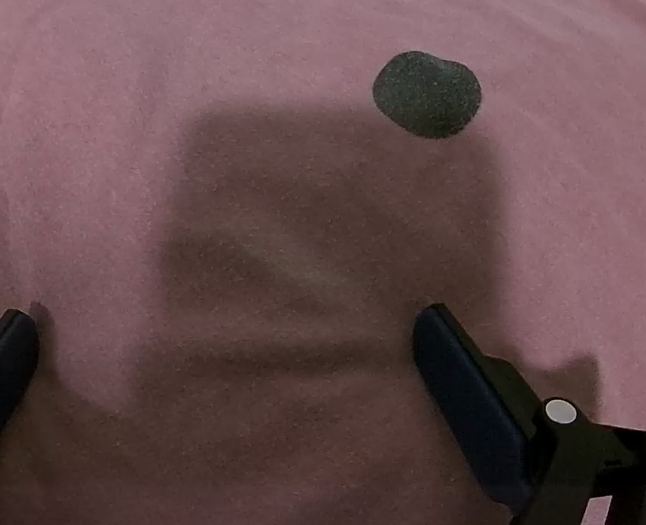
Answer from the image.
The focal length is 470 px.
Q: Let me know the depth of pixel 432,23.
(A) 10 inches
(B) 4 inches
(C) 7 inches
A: C
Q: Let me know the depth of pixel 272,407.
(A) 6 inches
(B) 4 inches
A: B
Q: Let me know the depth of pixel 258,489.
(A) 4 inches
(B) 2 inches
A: A
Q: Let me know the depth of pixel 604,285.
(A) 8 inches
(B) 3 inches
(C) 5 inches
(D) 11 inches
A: C
